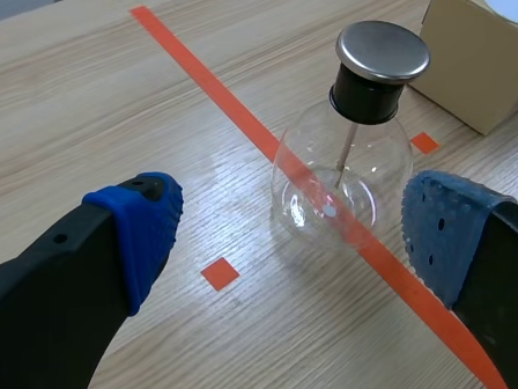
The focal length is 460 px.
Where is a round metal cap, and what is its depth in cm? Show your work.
Location: (379, 51)
Endpoints: (338, 41), (428, 63)
Size in the image = sqrt((428 - 338)^2 + (63 - 41)^2) = 93 px
Actual size: about 4.7 cm
Distance = focal length * actual size / size in the image = 460 * 4.7 / 93 = 23.2 cm
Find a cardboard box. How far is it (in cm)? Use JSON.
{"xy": [491, 65], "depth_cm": 37.0}
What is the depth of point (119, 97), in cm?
42.6
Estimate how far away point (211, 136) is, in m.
0.400
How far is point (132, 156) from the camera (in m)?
0.383
